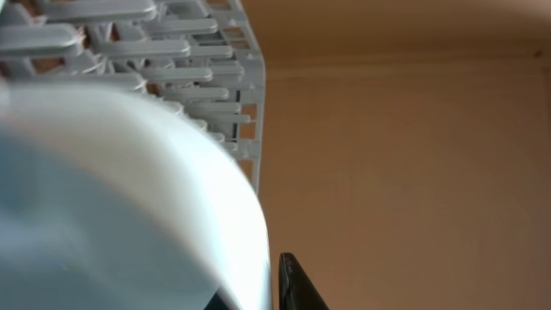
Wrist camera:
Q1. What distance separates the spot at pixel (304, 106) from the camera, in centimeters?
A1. Estimated at 72.0 cm.

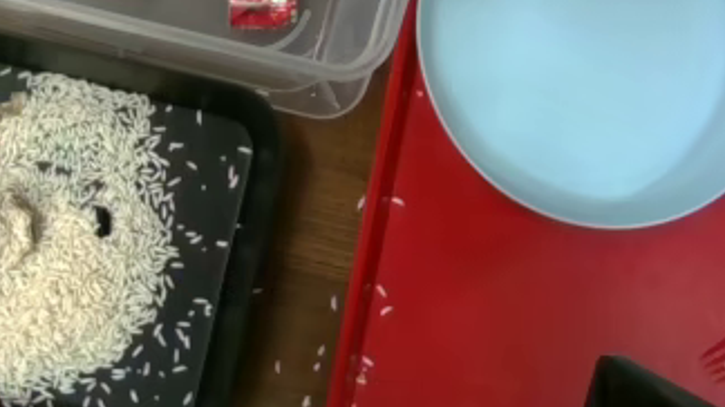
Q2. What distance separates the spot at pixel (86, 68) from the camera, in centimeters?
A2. Estimated at 31.5 cm.

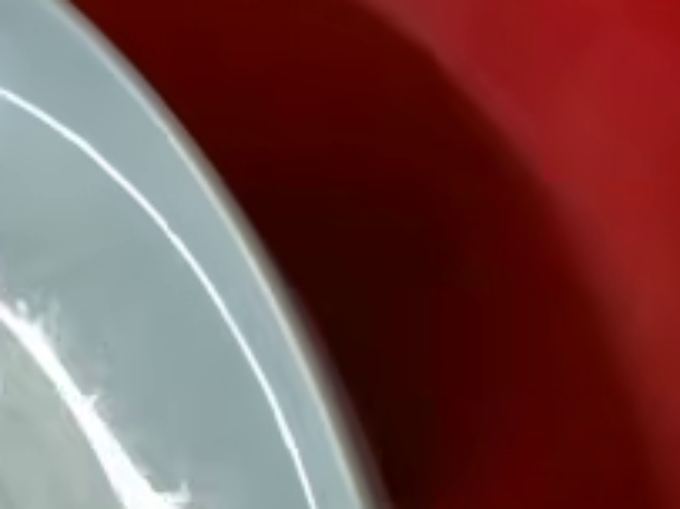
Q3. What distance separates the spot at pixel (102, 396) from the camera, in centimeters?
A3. Estimated at 11.1 cm.

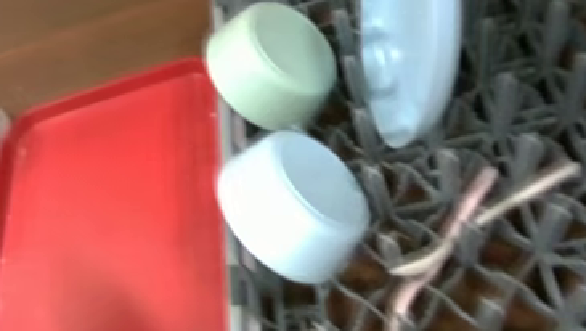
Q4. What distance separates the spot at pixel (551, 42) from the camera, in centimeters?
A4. Estimated at 44.3 cm.

